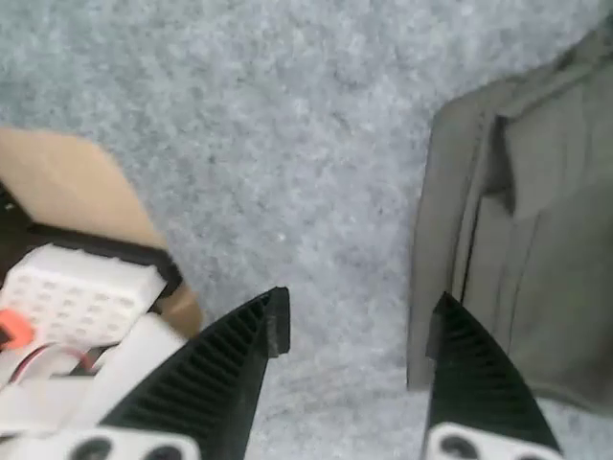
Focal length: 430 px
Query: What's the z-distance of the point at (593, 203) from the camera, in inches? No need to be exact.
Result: Roughly 5in.
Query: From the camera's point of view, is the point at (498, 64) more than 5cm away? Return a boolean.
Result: true
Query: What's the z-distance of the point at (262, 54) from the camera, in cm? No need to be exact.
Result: The depth is 12cm.
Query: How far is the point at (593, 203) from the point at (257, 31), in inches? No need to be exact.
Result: ~4in
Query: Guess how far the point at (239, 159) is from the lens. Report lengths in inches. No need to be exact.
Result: Depth: 5in.
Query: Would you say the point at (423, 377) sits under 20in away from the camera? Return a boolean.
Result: true
